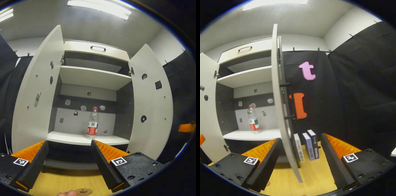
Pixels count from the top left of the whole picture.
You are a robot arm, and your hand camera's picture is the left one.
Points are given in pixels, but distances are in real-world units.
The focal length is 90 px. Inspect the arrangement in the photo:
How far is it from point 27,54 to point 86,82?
1091 mm

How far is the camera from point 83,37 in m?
1.880

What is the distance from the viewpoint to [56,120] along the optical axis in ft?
1.913

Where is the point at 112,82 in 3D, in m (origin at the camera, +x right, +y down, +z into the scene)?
(0.107, -0.125, 0.617)

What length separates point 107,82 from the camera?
0.623 m

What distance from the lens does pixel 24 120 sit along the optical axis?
138 mm

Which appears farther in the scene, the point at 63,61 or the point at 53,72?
the point at 63,61

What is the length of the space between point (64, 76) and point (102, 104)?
384mm

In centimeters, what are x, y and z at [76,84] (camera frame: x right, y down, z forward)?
(-17.4, -12.7, 69.2)

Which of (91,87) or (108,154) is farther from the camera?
(91,87)

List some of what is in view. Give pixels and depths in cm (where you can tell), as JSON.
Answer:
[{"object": "clear water bottle", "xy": [92, 123]}, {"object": "handle", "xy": [98, 48], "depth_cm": 52.9}]

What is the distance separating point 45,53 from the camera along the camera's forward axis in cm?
20.3

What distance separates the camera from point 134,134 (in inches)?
16.35

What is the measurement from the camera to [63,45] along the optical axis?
39.9 centimetres

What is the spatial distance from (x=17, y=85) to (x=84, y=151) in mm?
1008

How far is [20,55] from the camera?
75.6cm

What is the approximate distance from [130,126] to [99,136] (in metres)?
0.244

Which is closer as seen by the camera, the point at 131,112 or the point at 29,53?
the point at 131,112
